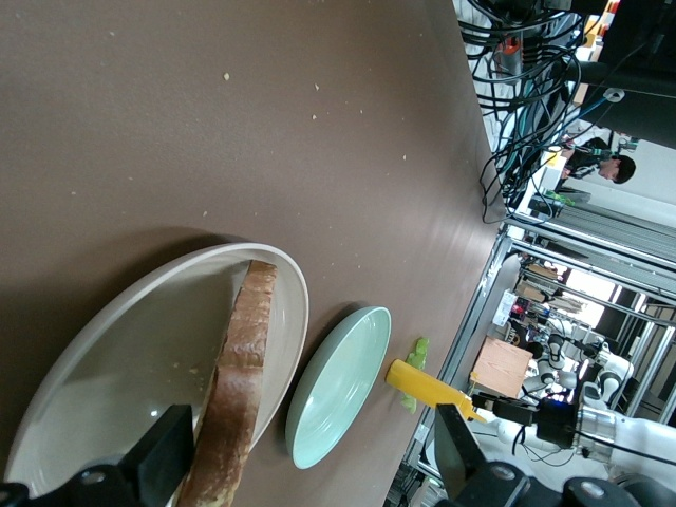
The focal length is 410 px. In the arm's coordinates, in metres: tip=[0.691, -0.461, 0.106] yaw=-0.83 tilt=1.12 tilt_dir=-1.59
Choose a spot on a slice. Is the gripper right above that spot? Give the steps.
Slice: at (228, 421)
Going straight down, the gripper lands at: (249, 370)
Gap right in the image ≈ -0.022 m
Gap up in the image ≈ 0.003 m
Image right, in the arm's axes = (cos(yaw), sin(yaw)) = (cos(-0.83), sin(-0.83)) = (0.675, -0.738)
Image up, in the arm's axes = (-sin(yaw), cos(yaw)) = (0.738, 0.675)
Move = gap right × image right + gap up × image up = -0.022 × (0.675, -0.738) + 0.003 × (0.738, 0.675) = (-0.013, 0.018) m
Target = tip + move = (0.691, -0.461) + (-0.013, 0.018) = (0.678, -0.443) m
Distance to move = √((-0.013)² + 0.018²) = 0.022 m
Lined up (within 0.02 m)? 0.022 ≥ 0.02, so no
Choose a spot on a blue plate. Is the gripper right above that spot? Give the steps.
Blue plate: at (341, 372)
Going straight down, the gripper lands at: (249, 370)
Gap right in the image ≈ 0.164 m
Gap up in the image ≈ -0.289 m
Image right, in the arm's axes = (cos(yaw), sin(yaw)) = (cos(-0.83), sin(-0.83)) = (0.675, -0.738)
Image up, in the arm's axes = (-sin(yaw), cos(yaw)) = (0.738, 0.675)
Move = gap right × image right + gap up × image up = 0.164 × (0.675, -0.738) + (-0.289) × (0.738, 0.675) = (-0.103, -0.316) m
Target = tip + move = (0.691, -0.461) + (-0.103, -0.316) = (0.588, -0.777) m
Distance to move = √((-0.103)² + (-0.316)²) = 0.332 m
Lined up (within 0.02 m)? 0.332 ≥ 0.02, so no
